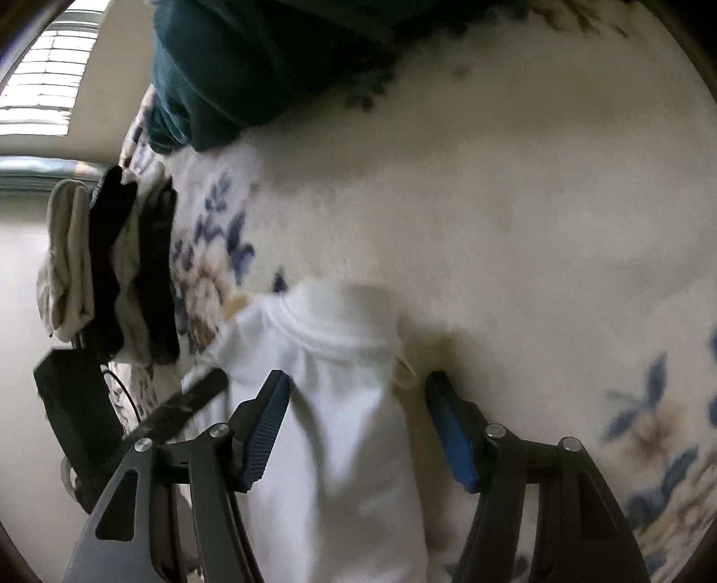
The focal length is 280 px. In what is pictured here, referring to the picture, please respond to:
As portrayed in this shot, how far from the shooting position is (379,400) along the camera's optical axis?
3.95 inches

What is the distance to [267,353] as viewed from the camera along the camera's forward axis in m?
0.134

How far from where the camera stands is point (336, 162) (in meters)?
0.121

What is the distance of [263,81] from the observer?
93mm

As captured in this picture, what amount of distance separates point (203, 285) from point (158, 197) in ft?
0.604

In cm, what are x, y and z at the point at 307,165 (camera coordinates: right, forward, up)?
(-2.6, 13.1, 7.1)

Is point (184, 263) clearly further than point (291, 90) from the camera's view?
Yes

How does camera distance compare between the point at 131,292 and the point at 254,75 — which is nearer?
the point at 254,75

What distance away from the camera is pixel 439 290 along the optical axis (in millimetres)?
97

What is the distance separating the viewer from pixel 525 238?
0.263ft

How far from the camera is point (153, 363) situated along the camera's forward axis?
29.8cm

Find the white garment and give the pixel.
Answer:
(341, 404)

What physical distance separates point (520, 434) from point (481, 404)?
2.0 cm

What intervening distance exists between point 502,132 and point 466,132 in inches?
0.59

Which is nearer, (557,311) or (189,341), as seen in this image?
(557,311)

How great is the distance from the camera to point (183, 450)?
2.52 inches

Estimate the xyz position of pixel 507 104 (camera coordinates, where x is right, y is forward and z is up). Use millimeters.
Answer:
(61, 78, 80)

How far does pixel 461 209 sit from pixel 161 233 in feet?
1.017
